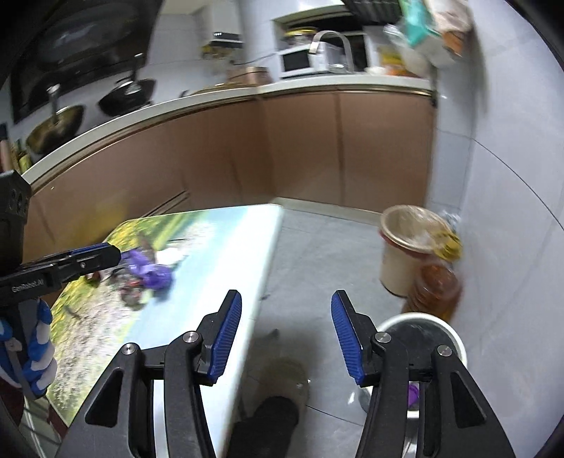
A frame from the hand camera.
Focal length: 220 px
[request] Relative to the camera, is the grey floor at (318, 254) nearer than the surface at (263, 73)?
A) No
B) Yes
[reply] B
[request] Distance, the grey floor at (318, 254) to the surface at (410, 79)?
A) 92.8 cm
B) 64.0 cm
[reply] A
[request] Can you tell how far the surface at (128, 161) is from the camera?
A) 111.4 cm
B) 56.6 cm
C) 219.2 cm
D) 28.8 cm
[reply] B
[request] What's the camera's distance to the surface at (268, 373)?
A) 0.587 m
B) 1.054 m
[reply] A
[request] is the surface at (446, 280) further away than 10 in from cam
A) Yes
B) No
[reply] A
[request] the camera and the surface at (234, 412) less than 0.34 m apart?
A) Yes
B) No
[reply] A
